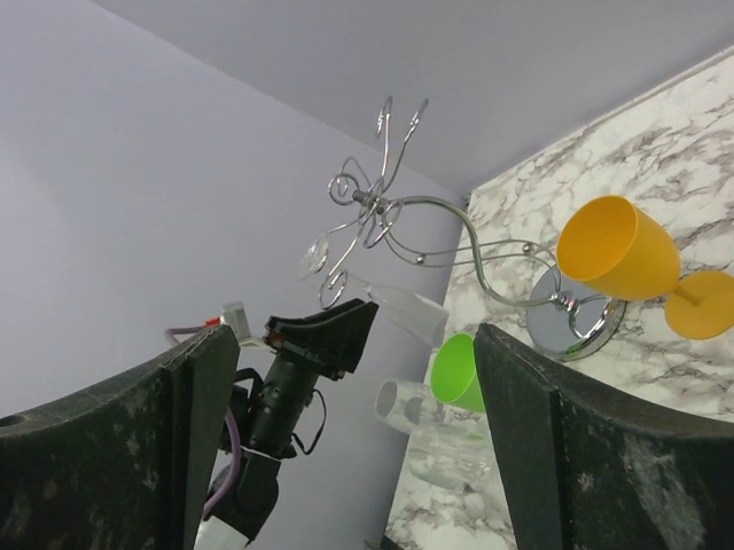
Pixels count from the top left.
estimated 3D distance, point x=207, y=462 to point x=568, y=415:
9.5 centimeters
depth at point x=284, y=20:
70.6 centimeters
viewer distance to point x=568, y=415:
8.0 centimeters
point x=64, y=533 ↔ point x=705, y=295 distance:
54.5 centimeters
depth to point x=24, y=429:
6.6 centimeters
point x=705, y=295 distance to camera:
45.1 centimeters
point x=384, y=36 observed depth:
68.3 centimeters
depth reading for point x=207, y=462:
12.2 centimeters
